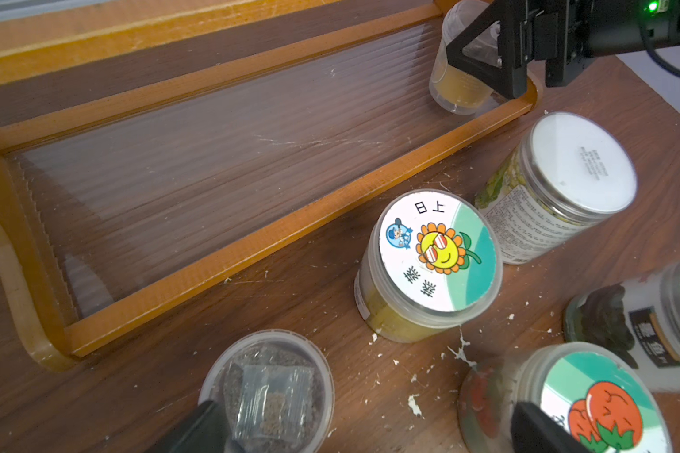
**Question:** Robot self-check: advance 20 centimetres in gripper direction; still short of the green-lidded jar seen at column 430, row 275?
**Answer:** no

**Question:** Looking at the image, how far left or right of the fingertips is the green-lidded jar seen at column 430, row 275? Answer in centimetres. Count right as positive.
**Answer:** 3.9

